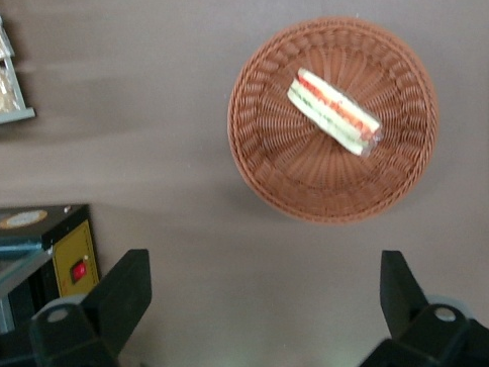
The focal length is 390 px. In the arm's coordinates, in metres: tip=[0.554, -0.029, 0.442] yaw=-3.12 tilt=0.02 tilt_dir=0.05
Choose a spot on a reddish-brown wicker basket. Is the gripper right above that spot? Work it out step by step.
Reddish-brown wicker basket: pixel (289, 161)
Spot straight below the gripper: (293, 118)
Offset right in the image: about -0.006 m
Offset up in the image: about -0.067 m
Image right, in the arm's axes = (cos(yaw), sin(yaw)) = (cos(-3.12), sin(-3.12)) = (-1.000, -0.022)
Image up, in the arm's axes = (-sin(yaw), cos(yaw)) = (0.022, -1.000)
Move = offset right * image right + offset up * image up = -0.006 * (-1.000, -0.022) + (-0.067) * (0.022, -1.000) = (0.005, 0.067) m
New position = tip + move = (0.554, -0.029) + (0.005, 0.067) = (0.559, 0.038) m
Distance to move = sqrt(0.005^2 + 0.067^2) = 0.067 m
Lined up (within 0.02 m)? 0.067 >= 0.02, so no
